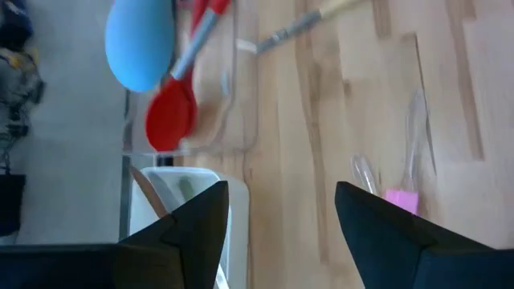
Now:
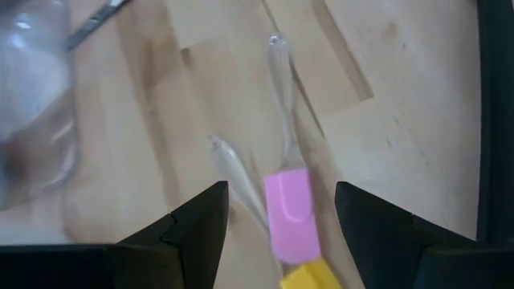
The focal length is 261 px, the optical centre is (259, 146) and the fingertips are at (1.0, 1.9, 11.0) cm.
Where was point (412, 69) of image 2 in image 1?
out of view
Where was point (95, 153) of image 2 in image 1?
[268, 139]
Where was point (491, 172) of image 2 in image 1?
out of view
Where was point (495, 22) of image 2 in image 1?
out of view
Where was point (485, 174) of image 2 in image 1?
out of view
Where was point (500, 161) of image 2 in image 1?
out of view
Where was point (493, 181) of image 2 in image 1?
out of view
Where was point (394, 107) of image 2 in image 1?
[498, 173]
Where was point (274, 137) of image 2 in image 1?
[399, 166]
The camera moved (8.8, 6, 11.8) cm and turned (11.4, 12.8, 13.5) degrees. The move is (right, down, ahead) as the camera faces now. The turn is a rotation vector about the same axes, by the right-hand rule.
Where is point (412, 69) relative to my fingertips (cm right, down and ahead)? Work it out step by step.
In image 1: out of view, so can't triangulate
Depth by eye ≈ 18.3 cm
Right of the camera ≈ 10.9 cm
Down from the camera ≈ -5.5 cm
Offset = (right, down, depth) − fingertips = (10.9, -5.5, 18.3) − (1.0, 1.9, 11.0) = (9.9, -7.4, 7.3) cm
Would the fingertips close on that exact spot? no
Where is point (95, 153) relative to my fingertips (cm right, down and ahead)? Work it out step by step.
In image 1: (268, 139)
Lens distortion: small
Without the rotation = (268, 139) rotated by (-11.4, -12.8, -13.5) degrees = (213, 197)
Parallax in x = 213 − 95 = 118 px
Pixels from centre = 213 − 259 = -46 px
Depth = (focal length × move right − pixels from centre × move ahead) ÷ parallax = (261 × 8.8 − (-46) × 11.8) ÷ 118 = (2296.8 − (-542.8)) ÷ 118 = 2839.6 ÷ 118 = 24.1 cm
Right of the camera ≈ -15.3 cm
Down from the camera ≈ 0.6 cm
Offset = (right, down, depth) − fingertips = (-15.3, 0.6, 24.1) − (1.0, 1.9, 11.0) = (-16.3, -1.3, 13.1) cm
Would the fingertips close on that exact spot? no
